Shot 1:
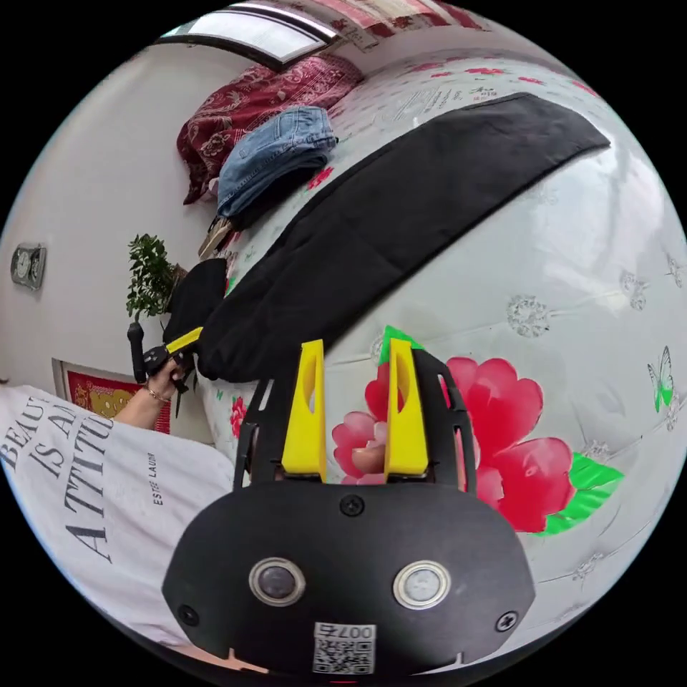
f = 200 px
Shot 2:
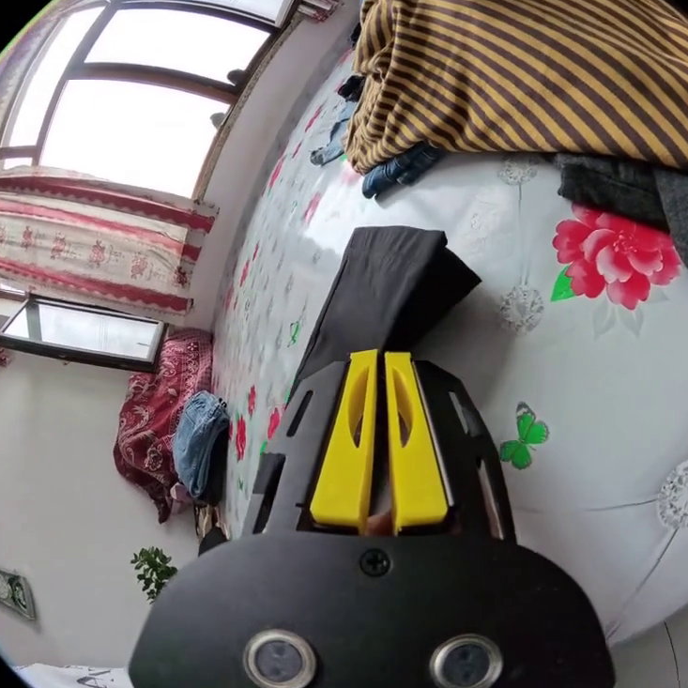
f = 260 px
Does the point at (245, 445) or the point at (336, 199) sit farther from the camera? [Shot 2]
point at (245, 445)
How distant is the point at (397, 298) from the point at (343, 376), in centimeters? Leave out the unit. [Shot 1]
10.0
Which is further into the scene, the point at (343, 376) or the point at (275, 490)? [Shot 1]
point at (343, 376)
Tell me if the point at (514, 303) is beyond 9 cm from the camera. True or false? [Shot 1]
True.
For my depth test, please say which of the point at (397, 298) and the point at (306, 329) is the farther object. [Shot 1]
point at (306, 329)
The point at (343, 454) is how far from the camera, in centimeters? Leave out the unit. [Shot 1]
19.8
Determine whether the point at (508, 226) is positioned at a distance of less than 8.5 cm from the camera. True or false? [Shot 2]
False.
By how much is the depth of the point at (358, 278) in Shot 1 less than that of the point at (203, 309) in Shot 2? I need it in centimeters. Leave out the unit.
183.1
